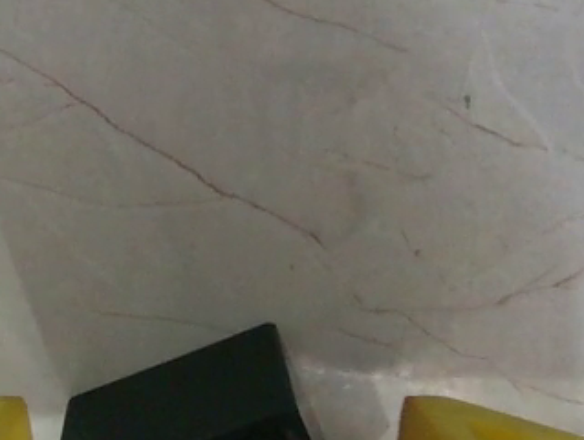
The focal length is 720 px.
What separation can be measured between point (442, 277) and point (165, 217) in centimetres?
3.9

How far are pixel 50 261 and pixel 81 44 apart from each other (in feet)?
0.10

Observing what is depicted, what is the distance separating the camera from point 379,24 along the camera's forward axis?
8.8cm

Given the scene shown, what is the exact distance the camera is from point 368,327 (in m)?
0.10

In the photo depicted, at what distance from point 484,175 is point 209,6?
0.138 feet

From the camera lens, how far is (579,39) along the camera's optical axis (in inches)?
3.64

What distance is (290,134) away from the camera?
9.1cm

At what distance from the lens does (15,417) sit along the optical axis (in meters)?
0.09

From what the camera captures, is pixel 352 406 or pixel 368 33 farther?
pixel 352 406

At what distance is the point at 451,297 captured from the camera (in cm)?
10.4

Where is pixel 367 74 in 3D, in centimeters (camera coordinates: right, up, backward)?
(0.9, 1.8, -9.0)

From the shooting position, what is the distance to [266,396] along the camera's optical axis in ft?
0.29

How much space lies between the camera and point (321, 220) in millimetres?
96

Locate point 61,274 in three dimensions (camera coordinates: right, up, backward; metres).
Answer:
(-0.031, -0.007, -0.093)

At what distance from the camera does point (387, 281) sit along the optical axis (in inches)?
3.99

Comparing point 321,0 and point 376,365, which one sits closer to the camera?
point 321,0

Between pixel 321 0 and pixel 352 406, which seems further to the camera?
pixel 352 406

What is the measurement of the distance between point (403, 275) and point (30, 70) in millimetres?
56

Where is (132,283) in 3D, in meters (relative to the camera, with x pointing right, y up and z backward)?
(-0.021, -0.008, -0.095)
